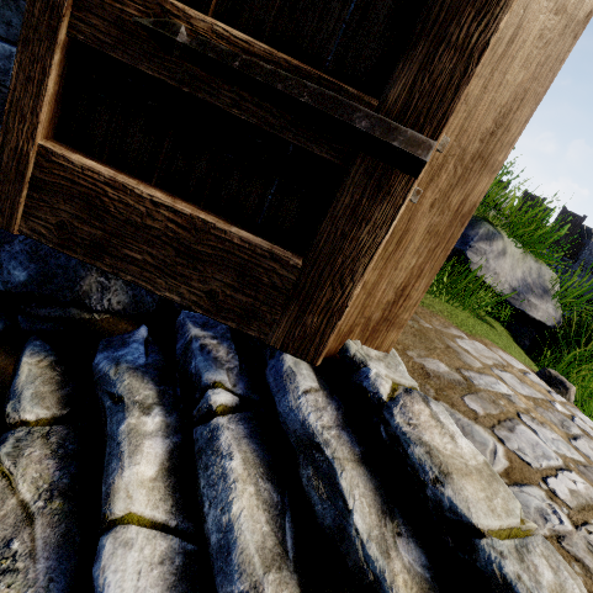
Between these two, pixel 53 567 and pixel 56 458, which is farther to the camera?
pixel 56 458

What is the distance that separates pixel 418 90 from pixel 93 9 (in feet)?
3.37

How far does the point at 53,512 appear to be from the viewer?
129 cm

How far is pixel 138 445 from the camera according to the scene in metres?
1.41

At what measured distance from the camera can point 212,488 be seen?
1.32 m

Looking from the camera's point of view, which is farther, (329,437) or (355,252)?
(329,437)

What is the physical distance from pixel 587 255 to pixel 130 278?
78.9 feet

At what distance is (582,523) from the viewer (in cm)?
153

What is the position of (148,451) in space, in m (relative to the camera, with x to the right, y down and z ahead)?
(-0.52, 0.54, 1.43)

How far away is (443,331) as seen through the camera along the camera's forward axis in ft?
9.64

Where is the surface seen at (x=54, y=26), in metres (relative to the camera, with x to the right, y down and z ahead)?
(-0.74, -0.83, 1.16)

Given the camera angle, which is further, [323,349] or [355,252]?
[323,349]

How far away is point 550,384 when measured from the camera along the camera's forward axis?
138 inches

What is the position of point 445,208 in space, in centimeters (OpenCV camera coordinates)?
(63, -37, 165)

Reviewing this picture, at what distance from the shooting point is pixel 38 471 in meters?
1.35

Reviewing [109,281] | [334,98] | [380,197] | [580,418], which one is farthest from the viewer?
[580,418]

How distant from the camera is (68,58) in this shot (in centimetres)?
124

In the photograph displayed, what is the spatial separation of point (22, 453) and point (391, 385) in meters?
1.39

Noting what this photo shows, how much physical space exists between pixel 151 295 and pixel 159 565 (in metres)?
1.16

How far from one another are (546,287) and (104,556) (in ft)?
18.8

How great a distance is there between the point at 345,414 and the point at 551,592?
79 centimetres

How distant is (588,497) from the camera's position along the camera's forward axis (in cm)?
169

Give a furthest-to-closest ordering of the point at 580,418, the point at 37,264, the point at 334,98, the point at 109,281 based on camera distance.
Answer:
the point at 580,418
the point at 109,281
the point at 37,264
the point at 334,98
